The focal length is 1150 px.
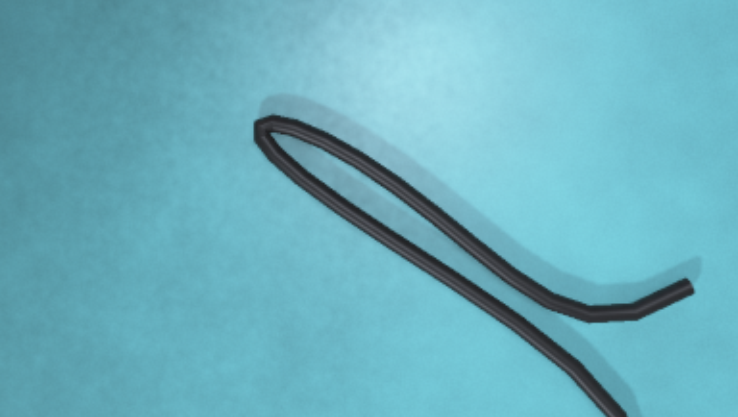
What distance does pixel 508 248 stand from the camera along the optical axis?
40.9cm

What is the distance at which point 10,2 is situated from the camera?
390mm

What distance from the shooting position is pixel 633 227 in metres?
0.412

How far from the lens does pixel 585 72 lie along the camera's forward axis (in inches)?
16.00

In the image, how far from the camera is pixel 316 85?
1.312ft

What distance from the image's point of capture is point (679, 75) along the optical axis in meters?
0.409

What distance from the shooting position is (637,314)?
40.8 cm
